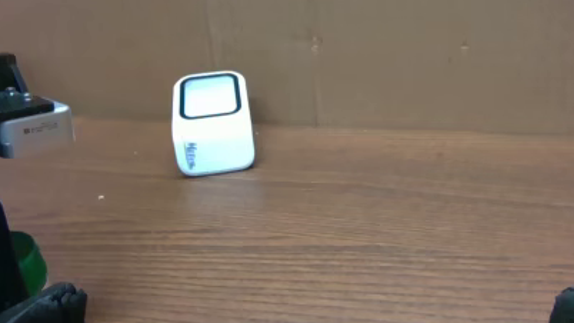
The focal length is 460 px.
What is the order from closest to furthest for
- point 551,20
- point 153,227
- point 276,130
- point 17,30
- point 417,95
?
point 153,227 → point 551,20 → point 417,95 → point 276,130 → point 17,30

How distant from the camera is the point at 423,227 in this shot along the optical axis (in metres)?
0.421

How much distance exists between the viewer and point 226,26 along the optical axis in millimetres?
637

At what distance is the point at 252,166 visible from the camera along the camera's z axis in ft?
1.850

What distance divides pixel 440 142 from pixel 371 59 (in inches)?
5.47

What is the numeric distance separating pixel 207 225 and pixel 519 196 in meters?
0.311

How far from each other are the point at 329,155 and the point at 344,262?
0.663ft

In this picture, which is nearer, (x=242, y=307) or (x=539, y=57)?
(x=242, y=307)

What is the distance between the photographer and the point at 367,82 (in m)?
0.609

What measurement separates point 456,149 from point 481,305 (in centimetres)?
26.2

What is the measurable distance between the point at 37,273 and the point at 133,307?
0.274 feet

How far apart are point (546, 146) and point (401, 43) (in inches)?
8.56

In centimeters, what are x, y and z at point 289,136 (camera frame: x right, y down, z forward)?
(0.5, -3.4, 63.2)

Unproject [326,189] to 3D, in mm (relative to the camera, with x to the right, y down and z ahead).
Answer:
(44, 30, 502)

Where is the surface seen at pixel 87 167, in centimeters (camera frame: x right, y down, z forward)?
(-24.7, 0.7, 60.3)

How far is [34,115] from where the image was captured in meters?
0.285

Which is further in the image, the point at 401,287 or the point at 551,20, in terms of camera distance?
the point at 551,20

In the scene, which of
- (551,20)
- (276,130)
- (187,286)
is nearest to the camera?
(187,286)

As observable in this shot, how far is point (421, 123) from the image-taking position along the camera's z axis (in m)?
0.611

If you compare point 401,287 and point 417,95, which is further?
point 417,95

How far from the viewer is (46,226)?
1.614ft

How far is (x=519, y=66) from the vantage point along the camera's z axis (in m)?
0.537

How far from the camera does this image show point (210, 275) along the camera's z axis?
398 mm
